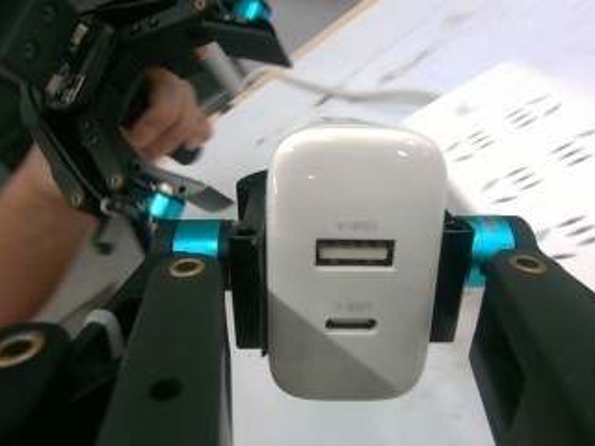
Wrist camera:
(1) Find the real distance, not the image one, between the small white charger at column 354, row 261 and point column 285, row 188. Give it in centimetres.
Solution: 2.1
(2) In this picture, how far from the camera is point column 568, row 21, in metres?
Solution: 0.319
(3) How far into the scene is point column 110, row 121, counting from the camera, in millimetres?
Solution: 194
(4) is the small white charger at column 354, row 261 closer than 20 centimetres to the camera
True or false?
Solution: True.
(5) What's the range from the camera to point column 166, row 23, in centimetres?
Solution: 18.9
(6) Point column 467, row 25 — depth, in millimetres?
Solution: 390
